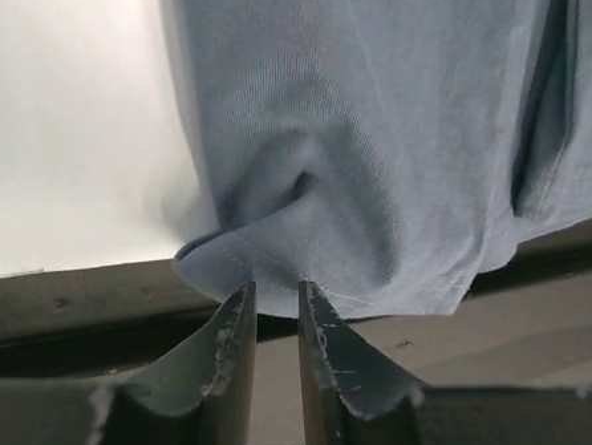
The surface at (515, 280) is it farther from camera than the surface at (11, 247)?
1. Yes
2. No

1

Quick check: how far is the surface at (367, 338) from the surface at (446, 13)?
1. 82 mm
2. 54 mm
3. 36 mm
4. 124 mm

4

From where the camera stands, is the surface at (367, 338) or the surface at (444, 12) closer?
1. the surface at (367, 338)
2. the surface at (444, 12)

2

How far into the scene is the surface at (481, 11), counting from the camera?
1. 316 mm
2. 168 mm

2

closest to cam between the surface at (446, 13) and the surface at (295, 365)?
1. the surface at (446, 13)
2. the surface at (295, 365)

1

